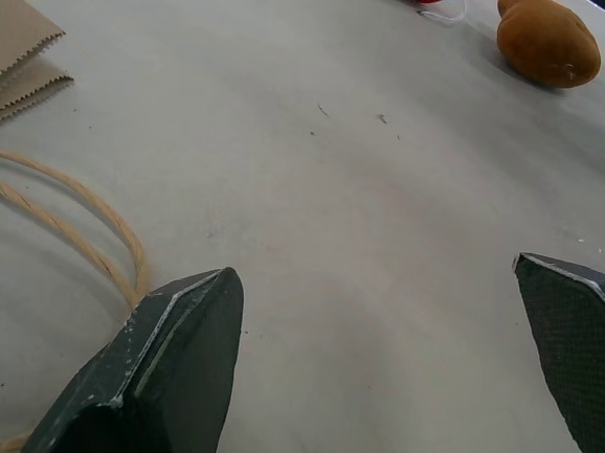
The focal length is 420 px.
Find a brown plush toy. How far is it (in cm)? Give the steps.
Location: (545, 41)
Endpoints: (497, 43), (597, 43)
Span in pixels = 597 - 497 = 100 px
Actual span ~ 7.5 cm
Depth = focal length * actual span / span in pixels = 420 * 7.5 / 100 = 31.5 cm
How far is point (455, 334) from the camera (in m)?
0.15
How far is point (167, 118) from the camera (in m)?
0.17
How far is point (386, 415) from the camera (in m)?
0.13
